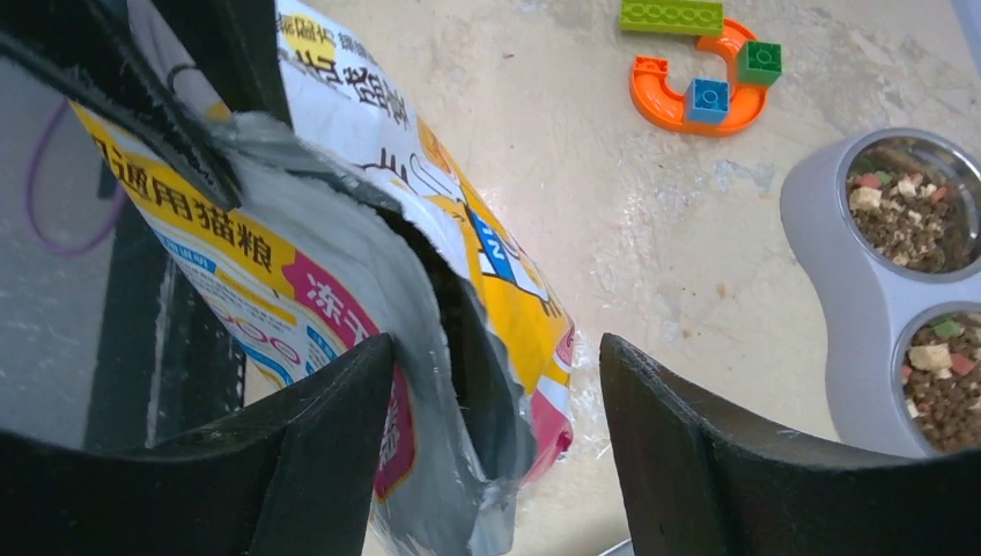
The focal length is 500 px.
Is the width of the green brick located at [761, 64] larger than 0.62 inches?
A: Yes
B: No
A
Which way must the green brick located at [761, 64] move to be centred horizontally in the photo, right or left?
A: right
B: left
B
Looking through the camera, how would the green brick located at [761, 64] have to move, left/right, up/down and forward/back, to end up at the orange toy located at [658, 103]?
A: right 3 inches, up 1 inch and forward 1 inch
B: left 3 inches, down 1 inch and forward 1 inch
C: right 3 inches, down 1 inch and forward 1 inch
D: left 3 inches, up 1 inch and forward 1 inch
B
